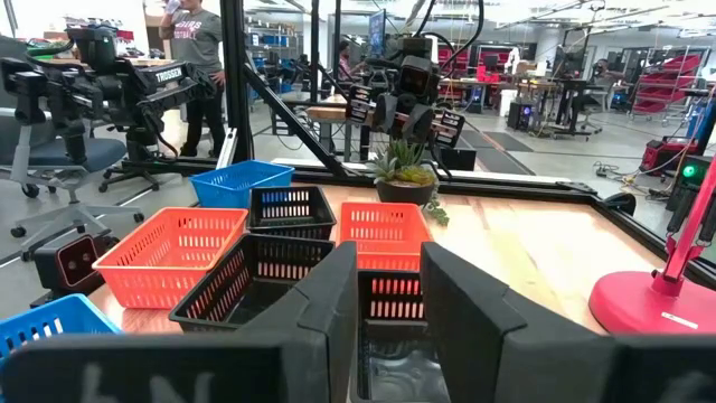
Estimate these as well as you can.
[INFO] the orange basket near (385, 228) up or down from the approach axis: down
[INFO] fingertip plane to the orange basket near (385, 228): 38.4 cm
